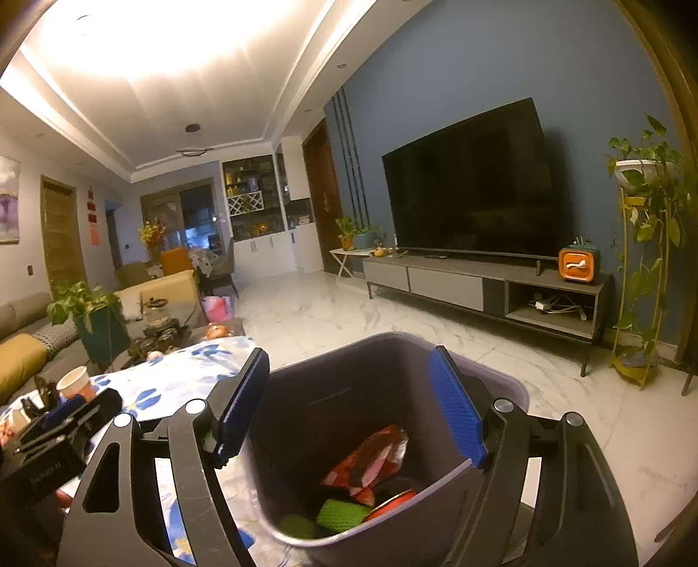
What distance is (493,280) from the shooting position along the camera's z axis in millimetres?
1210

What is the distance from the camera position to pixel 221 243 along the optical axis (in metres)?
4.628

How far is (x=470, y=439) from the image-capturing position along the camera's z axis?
69 millimetres

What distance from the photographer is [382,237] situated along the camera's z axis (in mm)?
2776

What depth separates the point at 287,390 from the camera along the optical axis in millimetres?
307

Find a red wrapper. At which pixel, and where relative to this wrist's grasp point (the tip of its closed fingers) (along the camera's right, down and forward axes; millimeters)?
[371, 458], offset (31, 198, 183)

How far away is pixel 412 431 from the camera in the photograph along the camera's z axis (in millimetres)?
340

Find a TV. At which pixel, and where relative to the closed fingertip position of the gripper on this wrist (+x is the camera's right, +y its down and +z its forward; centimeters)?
(476, 192), offset (76.6, -59.6, 128.9)

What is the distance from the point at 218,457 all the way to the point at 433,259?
76.73 inches

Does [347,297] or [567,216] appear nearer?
[567,216]

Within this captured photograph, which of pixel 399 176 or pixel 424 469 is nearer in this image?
pixel 424 469

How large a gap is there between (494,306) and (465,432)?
136.7 centimetres

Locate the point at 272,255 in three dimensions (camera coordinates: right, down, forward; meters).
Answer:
(-1.419, -0.575, 4.967)

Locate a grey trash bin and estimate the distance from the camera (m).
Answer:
(332, 419), 0.329 m

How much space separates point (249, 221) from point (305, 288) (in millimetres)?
2254

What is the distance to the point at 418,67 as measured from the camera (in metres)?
1.560

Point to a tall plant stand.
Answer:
(641, 271)

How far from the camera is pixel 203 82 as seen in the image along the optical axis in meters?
2.014

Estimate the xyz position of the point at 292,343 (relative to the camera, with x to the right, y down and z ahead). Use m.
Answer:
(-0.389, 0.409, 1.863)

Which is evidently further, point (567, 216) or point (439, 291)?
point (439, 291)

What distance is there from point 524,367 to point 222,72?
3551mm
